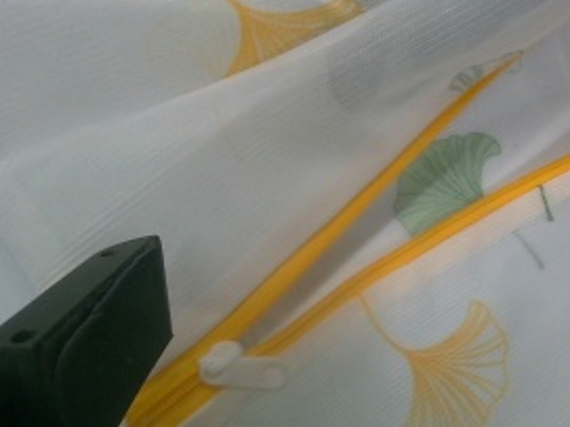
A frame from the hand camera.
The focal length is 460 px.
The picture puts the point at <108, 373> at a depth of 0.07 metres.
The Euclidean distance from the point at <118, 72> to the point at <108, 373> measures 0.11 metres.
The point at <45, 163> has a depth from the camera of 0.14 metres.
distance from the point at <268, 404> to the point at <125, 285> is roughly 0.07 metres
The point at <45, 163> and the point at <9, 127> sit about 0.02 metres from each other.
